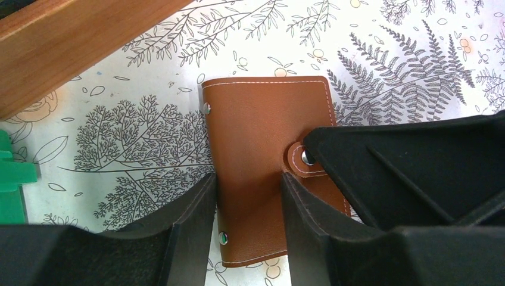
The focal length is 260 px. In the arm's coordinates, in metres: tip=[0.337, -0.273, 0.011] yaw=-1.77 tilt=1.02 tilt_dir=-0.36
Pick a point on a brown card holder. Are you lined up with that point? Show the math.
Brown card holder: pixel (267, 109)
Spot straight below the gripper: (250, 177)
Offset right in the image ≈ 0.010 m
Offset up in the image ≈ 0.039 m
Image right, in the arm's axes = (cos(yaw), sin(yaw)) = (cos(-1.77), sin(-1.77)) = (-0.198, -0.980)
Image up, in the arm's axes = (-sin(yaw), cos(yaw)) = (0.980, -0.198)
Move = offset right × image right + offset up × image up = 0.010 × (-0.198, -0.980) + 0.039 × (0.980, -0.198) = (0.036, -0.018) m
Goal = tip + move = (0.337, -0.273) + (0.036, -0.018) = (0.373, -0.291) m
Distance to move = √(0.036² + (-0.018)²) = 0.040 m
Lined up (within 0.02 m)? 0.040 ≥ 0.02, so no
